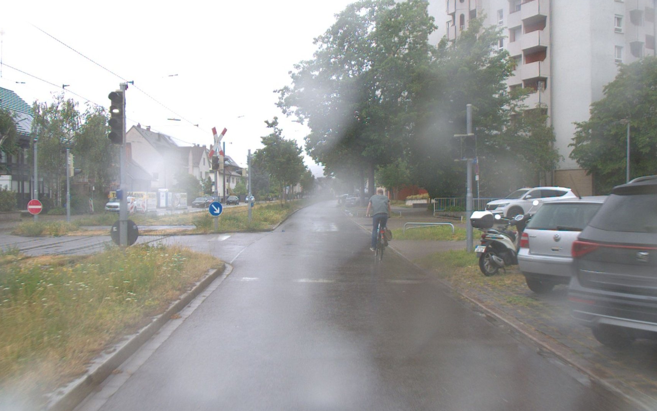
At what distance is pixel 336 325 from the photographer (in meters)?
7.55

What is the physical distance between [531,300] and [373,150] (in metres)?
33.0

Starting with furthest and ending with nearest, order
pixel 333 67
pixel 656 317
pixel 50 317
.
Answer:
pixel 333 67
pixel 50 317
pixel 656 317

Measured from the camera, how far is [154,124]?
996 inches

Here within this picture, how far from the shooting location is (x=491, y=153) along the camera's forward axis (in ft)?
153

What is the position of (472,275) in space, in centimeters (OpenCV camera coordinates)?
(281, 130, 1218)

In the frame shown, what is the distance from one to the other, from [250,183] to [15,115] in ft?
64.6

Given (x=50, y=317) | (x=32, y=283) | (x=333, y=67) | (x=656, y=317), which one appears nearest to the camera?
(x=656, y=317)

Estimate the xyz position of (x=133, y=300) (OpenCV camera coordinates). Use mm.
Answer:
(-2540, 1167, 8033)

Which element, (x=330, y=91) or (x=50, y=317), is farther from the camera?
(x=330, y=91)

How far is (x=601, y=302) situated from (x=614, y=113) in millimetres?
48185

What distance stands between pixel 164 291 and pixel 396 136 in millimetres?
33908

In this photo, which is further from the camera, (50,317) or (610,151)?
(610,151)

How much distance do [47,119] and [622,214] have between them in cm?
5086

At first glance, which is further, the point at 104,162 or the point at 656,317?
the point at 104,162

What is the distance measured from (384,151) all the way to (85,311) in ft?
116

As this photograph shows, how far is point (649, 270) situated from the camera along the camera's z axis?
528 centimetres

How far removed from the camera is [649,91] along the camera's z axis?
155ft

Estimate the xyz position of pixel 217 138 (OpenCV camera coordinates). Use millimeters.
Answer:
(-4656, -2667, 25901)

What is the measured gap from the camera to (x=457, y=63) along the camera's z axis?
42.2m

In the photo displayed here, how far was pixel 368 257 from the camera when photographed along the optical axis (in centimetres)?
1475

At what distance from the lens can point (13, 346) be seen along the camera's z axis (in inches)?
216

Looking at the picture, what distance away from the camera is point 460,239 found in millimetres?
20328
